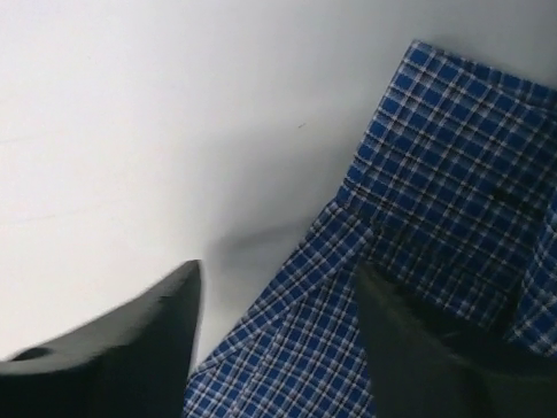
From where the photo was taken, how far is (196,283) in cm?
14.2

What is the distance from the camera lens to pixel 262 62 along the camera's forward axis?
14.8cm

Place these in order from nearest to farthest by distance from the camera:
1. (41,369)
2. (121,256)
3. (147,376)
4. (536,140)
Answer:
(41,369) → (147,376) → (536,140) → (121,256)

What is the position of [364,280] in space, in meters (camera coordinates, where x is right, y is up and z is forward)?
(0.026, -0.021, 0.133)

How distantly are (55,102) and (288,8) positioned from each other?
8.9 centimetres

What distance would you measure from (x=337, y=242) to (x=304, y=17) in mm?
74

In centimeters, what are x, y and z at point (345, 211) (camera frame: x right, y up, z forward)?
(2.2, -0.1, 15.2)

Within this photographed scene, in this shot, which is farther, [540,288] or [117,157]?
[117,157]

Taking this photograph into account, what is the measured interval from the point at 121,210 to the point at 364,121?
93 mm

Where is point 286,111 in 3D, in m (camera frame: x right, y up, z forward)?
(0.003, 0.032, 0.151)

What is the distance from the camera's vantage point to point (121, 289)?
172 mm

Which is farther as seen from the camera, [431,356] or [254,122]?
[254,122]

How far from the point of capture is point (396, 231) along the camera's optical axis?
147 millimetres

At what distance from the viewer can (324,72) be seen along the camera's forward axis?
146 millimetres

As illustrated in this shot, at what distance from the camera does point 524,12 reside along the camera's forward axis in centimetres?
13.4

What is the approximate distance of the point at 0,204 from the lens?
6.76 inches

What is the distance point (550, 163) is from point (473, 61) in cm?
3.8

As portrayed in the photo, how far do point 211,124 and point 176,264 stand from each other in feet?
0.175

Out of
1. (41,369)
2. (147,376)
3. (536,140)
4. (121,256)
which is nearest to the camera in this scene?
(41,369)

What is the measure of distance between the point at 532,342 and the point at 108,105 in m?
0.151

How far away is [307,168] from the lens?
153mm

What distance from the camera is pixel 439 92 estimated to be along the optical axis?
137mm
